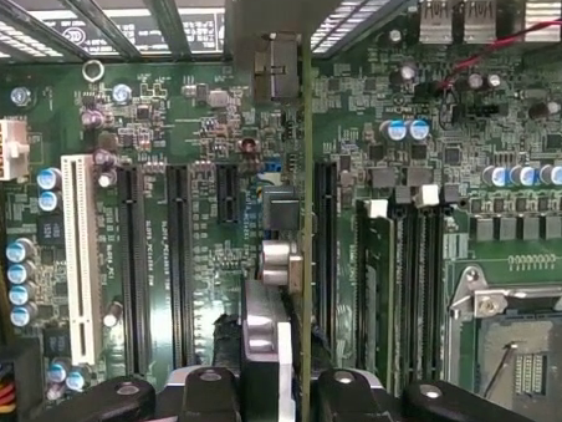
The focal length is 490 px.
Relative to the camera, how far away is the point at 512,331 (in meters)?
0.231

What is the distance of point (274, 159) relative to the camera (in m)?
0.209

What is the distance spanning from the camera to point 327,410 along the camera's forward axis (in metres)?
0.097

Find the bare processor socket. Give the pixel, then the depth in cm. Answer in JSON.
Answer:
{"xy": [534, 344], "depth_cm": 23.3}

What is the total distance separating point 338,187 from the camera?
21.4 cm

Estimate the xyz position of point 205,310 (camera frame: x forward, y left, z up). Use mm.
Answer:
(215, 33, -43)

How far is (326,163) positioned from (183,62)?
7.3cm

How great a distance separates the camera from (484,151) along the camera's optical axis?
0.221 m

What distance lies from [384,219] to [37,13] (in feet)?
0.449

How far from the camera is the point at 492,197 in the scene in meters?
0.224

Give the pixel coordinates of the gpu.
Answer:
[281, 257]

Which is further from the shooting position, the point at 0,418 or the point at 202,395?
the point at 0,418

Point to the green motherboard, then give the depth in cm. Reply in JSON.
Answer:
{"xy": [179, 143], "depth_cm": 20.4}

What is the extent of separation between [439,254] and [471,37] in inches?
3.57

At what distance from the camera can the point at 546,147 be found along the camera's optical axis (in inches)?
8.81

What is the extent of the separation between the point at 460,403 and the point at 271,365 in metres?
0.039

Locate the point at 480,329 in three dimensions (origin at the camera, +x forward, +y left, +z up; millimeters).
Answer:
(229, -89, -53)

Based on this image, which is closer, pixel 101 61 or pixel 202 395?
pixel 202 395

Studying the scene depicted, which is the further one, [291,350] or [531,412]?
[531,412]

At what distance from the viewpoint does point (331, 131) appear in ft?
0.692
